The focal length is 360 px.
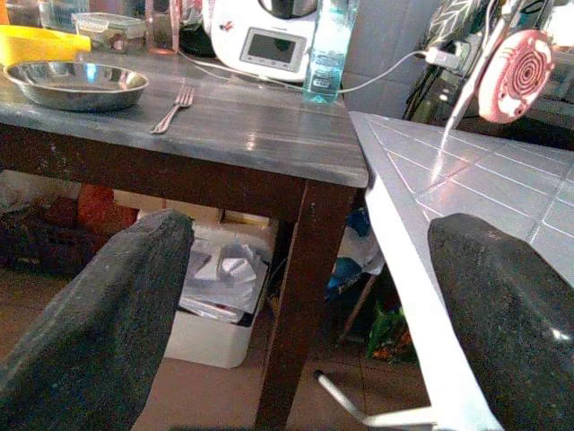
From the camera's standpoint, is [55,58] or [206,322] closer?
[55,58]

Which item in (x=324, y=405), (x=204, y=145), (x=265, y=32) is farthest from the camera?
(x=324, y=405)

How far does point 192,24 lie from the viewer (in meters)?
0.871

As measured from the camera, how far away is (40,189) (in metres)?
1.057

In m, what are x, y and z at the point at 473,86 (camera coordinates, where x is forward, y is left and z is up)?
(0.651, -0.332, 0.220)

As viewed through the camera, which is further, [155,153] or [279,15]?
[279,15]

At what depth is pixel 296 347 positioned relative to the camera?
0.583 m

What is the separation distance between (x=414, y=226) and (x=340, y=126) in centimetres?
29.6

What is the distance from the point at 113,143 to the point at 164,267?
1.234ft

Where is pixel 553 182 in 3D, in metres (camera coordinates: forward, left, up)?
(0.504, -0.368, 0.036)

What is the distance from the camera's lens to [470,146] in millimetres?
596

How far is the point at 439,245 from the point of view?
0.321 ft

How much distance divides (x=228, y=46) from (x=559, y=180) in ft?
2.058

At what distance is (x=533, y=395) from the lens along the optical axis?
0.063m

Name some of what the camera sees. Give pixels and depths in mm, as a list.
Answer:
- white tiled counter (467, 188): 422 mm

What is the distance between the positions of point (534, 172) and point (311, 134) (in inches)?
13.15

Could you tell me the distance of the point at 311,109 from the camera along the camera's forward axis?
634 millimetres

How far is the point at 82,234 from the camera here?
1041 mm
